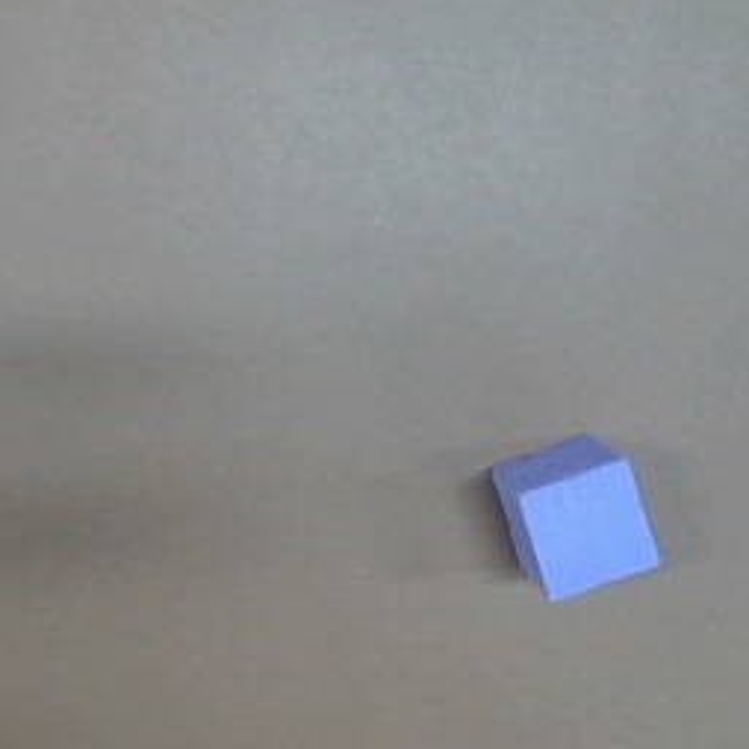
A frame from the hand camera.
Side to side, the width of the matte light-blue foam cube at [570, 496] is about 0.063 m.
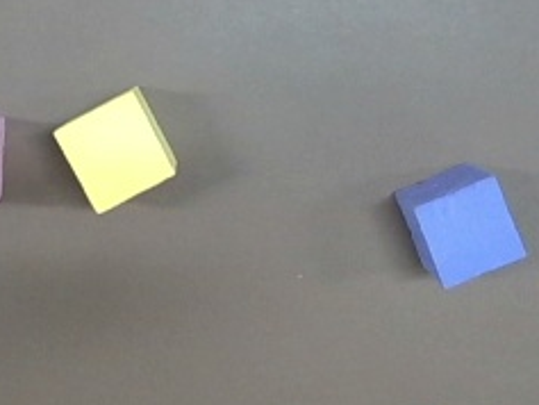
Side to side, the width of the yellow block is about 0.061 m.
